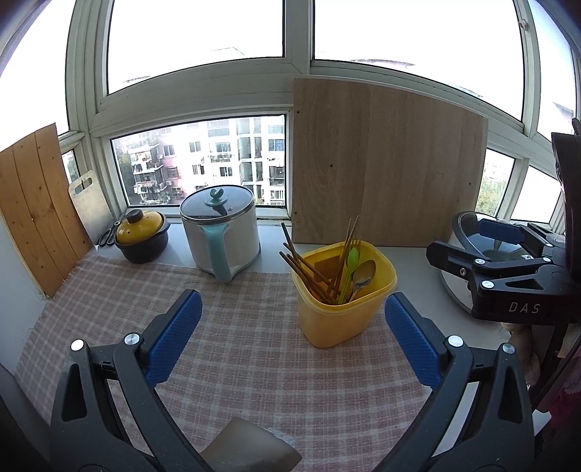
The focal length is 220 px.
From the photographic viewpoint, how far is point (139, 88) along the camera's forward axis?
1.425 ft

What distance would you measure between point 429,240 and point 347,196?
288 mm

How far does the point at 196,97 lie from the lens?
1.509 feet

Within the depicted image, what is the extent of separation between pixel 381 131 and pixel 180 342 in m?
0.532

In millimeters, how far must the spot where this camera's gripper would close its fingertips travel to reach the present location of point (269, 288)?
346

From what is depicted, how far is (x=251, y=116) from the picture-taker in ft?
1.782

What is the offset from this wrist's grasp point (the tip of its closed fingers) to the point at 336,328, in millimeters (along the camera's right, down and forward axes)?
(65, 109, 168)

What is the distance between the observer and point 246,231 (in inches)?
18.27

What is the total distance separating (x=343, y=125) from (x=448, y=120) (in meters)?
0.289

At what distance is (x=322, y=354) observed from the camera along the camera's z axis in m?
0.334

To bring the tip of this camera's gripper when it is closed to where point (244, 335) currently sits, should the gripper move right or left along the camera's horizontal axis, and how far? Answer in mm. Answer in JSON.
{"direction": "left", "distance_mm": 84}

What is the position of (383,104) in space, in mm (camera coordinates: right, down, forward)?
(212, -287, 427)

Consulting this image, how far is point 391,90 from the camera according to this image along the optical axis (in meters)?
0.409

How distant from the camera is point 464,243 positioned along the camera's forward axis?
352 mm

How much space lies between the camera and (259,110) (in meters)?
0.504

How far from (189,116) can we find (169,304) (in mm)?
476

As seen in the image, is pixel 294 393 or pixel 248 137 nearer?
pixel 294 393

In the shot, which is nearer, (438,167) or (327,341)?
(327,341)

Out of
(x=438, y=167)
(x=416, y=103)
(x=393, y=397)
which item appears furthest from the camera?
(x=438, y=167)

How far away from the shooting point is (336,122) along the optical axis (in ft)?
1.503

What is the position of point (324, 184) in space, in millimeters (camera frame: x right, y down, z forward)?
(78, -106, 523)

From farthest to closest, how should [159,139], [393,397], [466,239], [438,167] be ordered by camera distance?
[159,139], [438,167], [466,239], [393,397]

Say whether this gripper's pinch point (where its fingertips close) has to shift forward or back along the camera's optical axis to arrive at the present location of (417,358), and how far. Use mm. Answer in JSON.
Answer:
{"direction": "back", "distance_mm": 59}

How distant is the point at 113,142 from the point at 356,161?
810 millimetres

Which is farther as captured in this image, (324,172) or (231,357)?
(324,172)

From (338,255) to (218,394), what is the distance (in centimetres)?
30.5

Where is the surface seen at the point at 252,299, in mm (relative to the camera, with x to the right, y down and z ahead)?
(-78, 141, 434)
